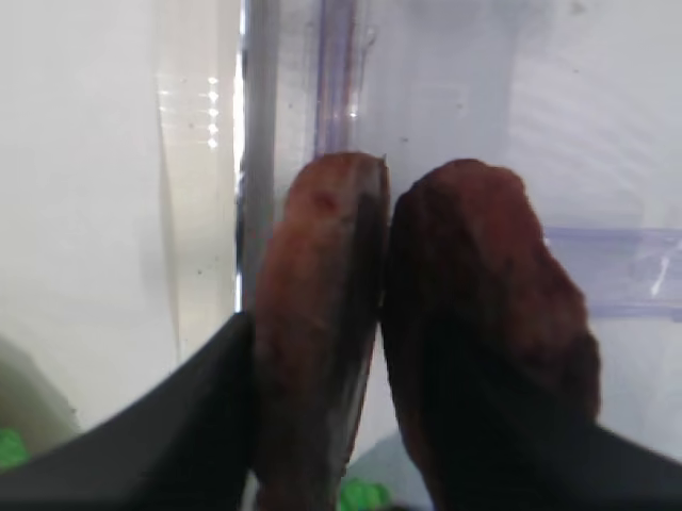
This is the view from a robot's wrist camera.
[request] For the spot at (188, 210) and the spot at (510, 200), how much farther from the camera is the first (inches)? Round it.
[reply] Just about 3 inches.
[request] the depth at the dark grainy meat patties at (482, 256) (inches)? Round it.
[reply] 4 inches from the camera.
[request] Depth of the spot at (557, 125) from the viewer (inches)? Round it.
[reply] It's about 7 inches away.
